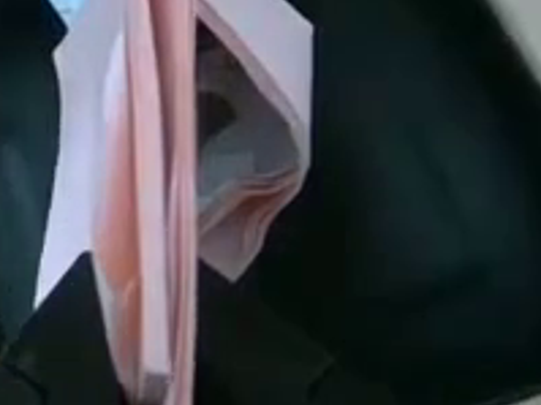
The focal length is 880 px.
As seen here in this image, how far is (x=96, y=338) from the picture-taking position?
7.9 cm

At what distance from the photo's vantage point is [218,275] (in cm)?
9.8

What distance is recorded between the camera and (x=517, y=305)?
154mm

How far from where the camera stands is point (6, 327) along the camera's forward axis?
17.1cm

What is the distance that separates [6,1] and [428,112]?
7.9cm

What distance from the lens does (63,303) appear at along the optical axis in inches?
3.41

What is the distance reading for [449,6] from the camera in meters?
0.161

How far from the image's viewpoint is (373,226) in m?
0.159

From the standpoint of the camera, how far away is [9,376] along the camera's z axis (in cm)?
7.0

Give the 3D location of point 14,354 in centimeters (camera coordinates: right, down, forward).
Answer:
(-2.2, 1.3, 7.4)

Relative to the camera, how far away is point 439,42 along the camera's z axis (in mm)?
161

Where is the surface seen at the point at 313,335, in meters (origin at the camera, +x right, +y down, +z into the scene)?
(0.006, 0.023, 0.159)

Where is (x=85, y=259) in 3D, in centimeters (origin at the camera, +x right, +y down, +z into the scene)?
(-2.1, 0.7, 10.0)

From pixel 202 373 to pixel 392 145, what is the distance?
0.296 ft
